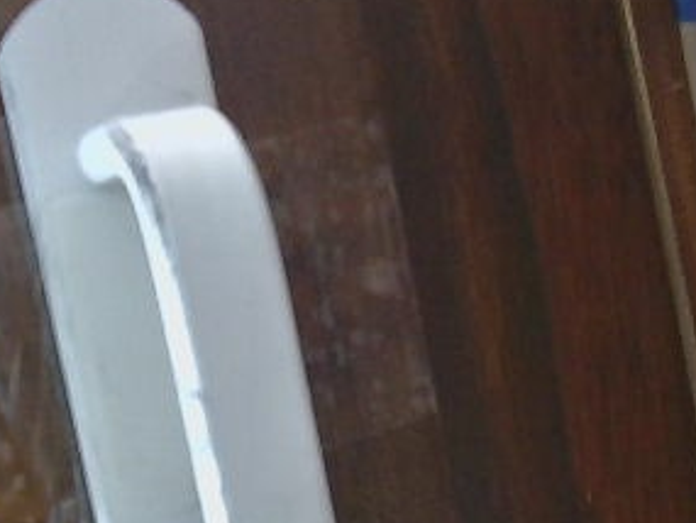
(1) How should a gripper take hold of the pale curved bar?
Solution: Close the fingers around the raised bar, with one finger going into the gap behind it.
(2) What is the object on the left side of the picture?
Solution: It is a white or silver pull handle on a long backing plate with a rounded end.
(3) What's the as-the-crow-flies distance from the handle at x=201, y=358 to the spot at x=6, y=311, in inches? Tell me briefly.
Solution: Estimated: 1.9 inches.
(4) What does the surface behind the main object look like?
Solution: It is a dark reddish-brown surface with a wood grain look.
